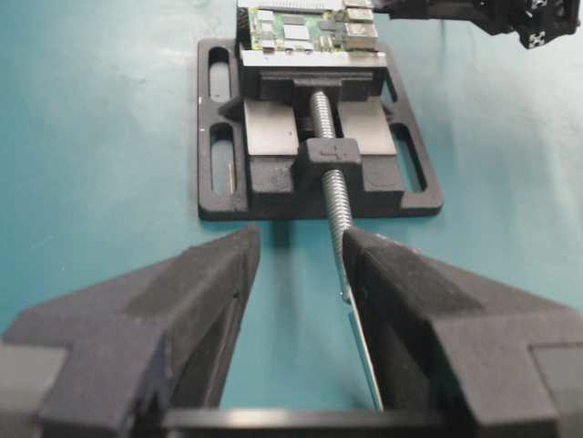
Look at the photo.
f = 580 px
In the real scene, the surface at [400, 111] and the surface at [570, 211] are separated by 0.15 meters, point to point.
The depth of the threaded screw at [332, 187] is 0.35 meters.
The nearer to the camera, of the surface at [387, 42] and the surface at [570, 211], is the surface at [570, 211].
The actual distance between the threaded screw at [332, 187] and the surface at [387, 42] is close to 0.25 meters.
